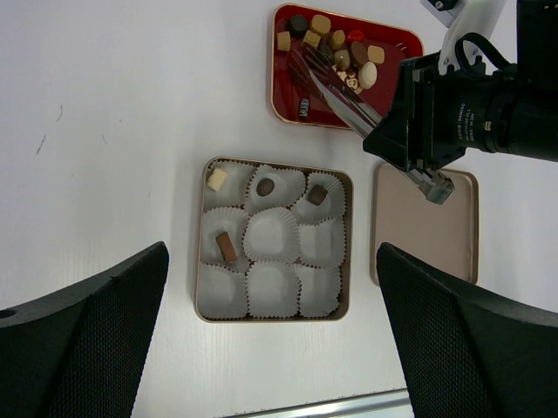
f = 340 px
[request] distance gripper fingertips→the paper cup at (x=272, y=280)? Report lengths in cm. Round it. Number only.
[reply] 27
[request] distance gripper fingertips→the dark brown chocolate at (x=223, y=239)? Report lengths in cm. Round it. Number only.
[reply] 26
